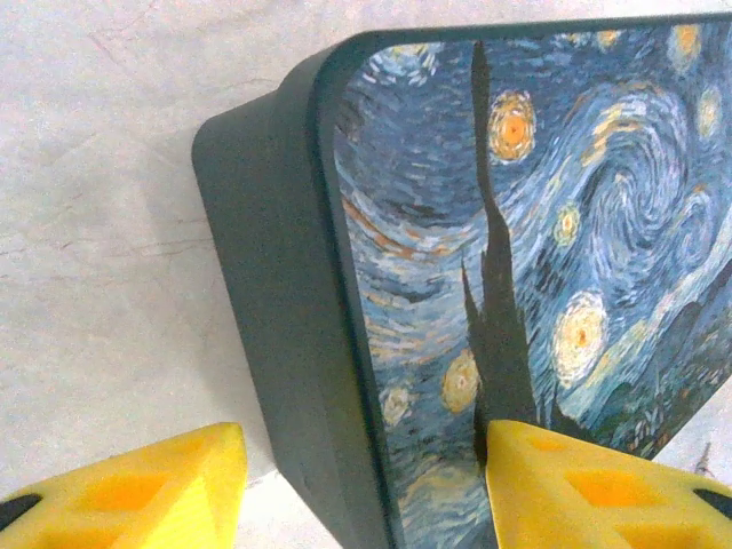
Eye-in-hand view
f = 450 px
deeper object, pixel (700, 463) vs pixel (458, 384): Pixel (700, 463)
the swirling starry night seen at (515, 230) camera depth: 3 in
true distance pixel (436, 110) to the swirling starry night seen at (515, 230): 1 in
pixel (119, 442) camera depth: 5 in
